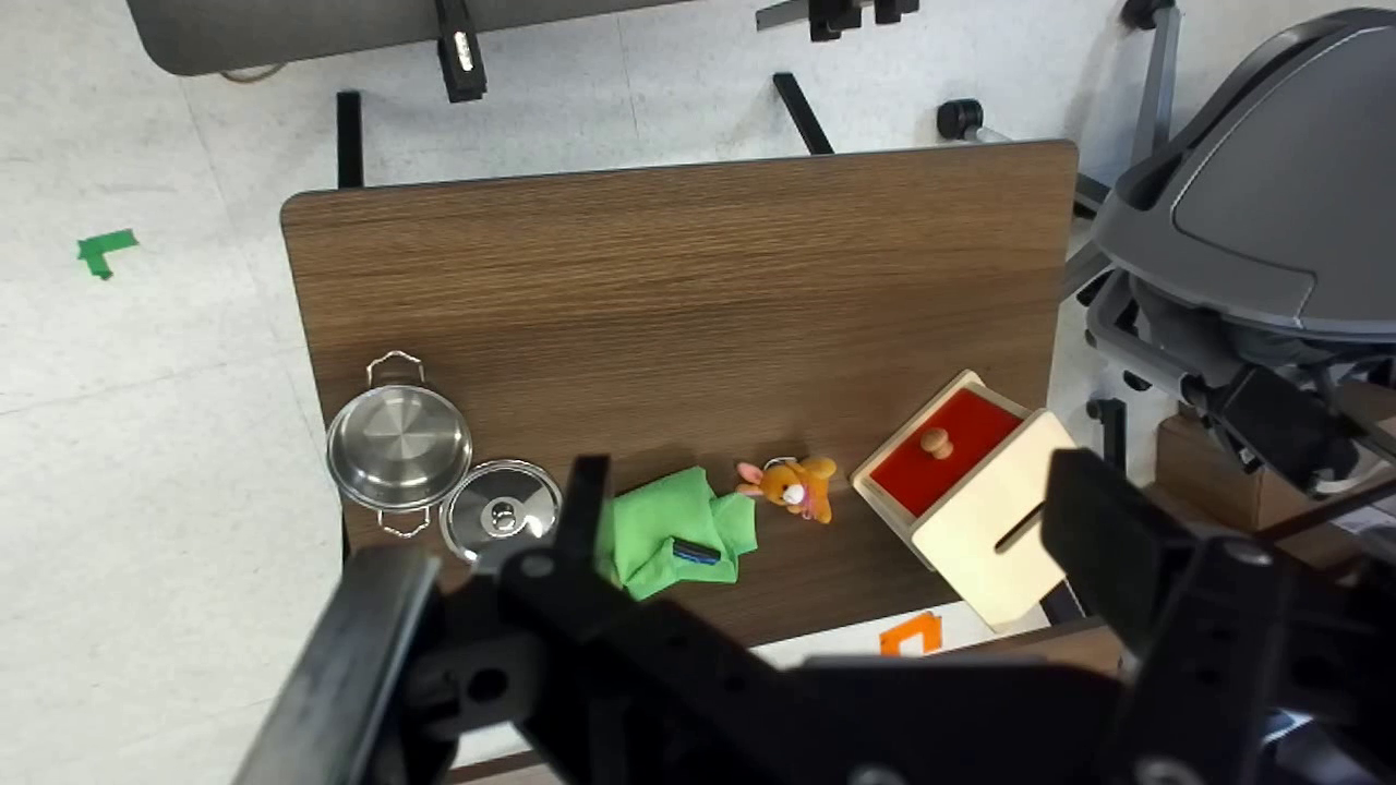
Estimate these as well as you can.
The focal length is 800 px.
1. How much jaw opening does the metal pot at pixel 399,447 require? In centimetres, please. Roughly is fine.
Around 10 cm, I'd say.
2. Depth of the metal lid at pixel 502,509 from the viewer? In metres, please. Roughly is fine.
About 0.64 m.
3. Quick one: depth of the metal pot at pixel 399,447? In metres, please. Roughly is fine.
It's 0.61 m away.
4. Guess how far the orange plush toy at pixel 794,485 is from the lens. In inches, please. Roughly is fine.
I'd say 27 in.
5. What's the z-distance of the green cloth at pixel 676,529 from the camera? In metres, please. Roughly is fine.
0.66 m.
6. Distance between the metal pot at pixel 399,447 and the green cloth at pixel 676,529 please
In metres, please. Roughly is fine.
Approximately 0.23 m.
